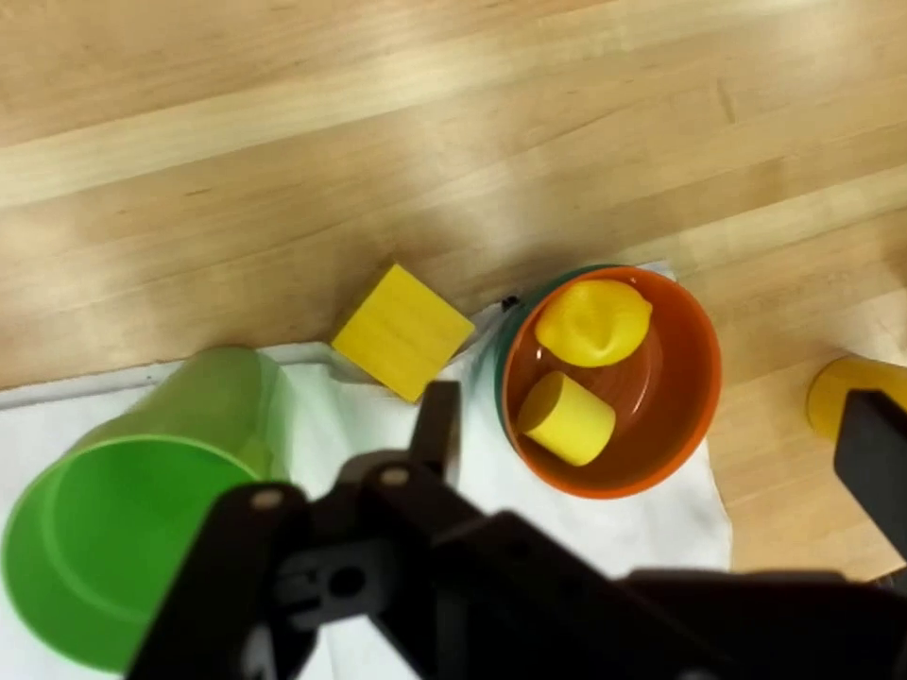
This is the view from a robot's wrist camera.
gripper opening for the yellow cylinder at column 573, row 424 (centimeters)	5
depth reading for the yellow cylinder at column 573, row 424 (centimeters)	36
